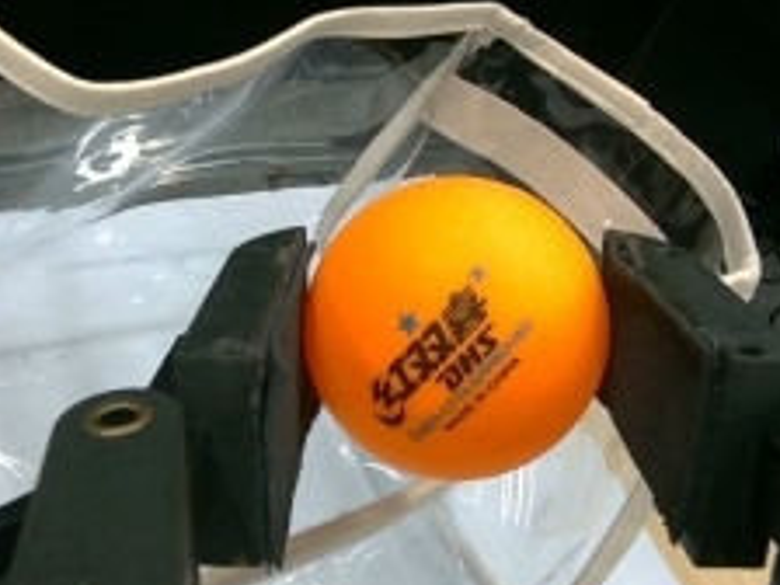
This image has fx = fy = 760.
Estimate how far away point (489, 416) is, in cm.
8.3
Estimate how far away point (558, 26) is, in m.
1.362
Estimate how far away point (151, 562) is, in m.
0.052
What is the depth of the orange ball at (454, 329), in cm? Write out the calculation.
Actual size ~ 3.6 cm
Edges: (304, 329), (607, 329)
Apparent size = 607 - 304 = 303 px
Depth = focal length * actual size / apparent size = 760 * 3.6 / 303 = 9.0 cm
